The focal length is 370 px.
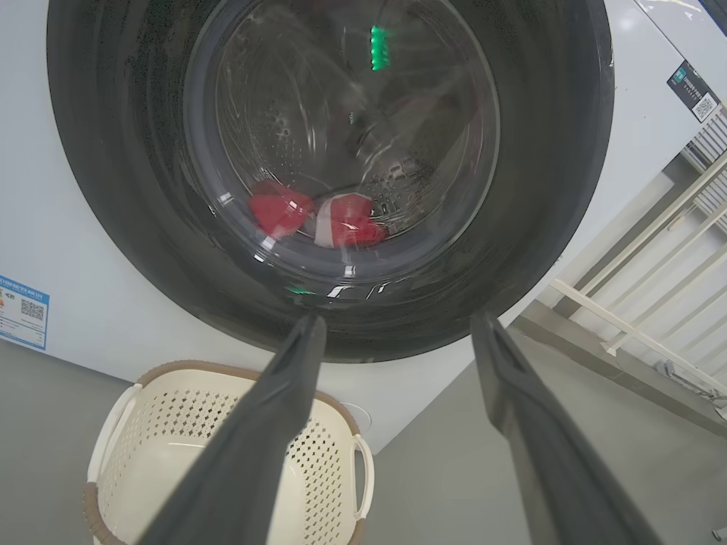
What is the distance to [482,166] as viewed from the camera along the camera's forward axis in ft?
1.222

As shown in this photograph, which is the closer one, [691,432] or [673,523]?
[673,523]

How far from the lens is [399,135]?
431 millimetres

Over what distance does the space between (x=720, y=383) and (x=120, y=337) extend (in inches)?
95.69

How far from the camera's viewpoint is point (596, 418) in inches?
47.35

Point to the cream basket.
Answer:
(229, 400)

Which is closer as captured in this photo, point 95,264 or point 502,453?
point 95,264

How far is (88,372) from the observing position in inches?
21.80

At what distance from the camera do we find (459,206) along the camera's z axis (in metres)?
0.403

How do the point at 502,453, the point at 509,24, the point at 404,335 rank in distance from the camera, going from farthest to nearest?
the point at 502,453 → the point at 404,335 → the point at 509,24

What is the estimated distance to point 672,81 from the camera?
12.63 inches

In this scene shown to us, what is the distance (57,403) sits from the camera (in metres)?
0.504

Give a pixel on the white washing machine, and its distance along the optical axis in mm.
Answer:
[41, 212], 408 mm

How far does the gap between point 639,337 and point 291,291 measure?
1.702 meters

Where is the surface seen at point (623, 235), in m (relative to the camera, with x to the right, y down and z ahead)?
(1.070, -0.153, 1.406)

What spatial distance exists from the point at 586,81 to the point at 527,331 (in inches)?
51.41

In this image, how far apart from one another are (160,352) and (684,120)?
0.675 m

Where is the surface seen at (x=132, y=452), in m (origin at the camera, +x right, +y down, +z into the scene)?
(-0.301, 0.235, 0.486)

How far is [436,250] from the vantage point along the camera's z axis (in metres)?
0.416
